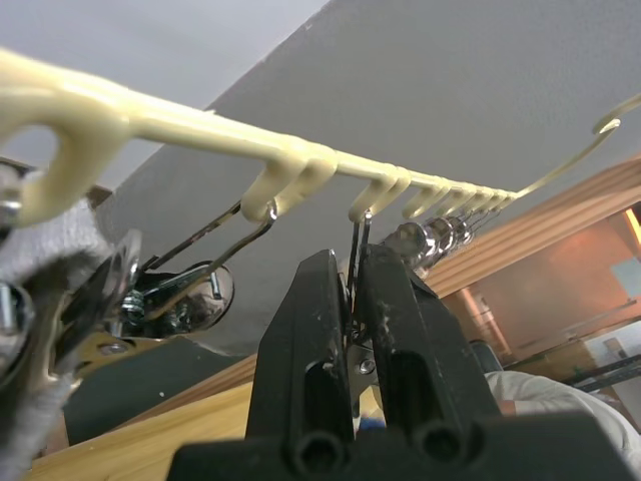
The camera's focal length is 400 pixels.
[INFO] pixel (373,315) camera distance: 7.3cm.
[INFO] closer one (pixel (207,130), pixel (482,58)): Pixel (207,130).
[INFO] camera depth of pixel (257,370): 6.7cm.
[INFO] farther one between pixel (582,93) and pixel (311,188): Pixel (582,93).
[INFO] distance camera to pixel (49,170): 6.0cm.
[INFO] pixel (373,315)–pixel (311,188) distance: 2.9cm.
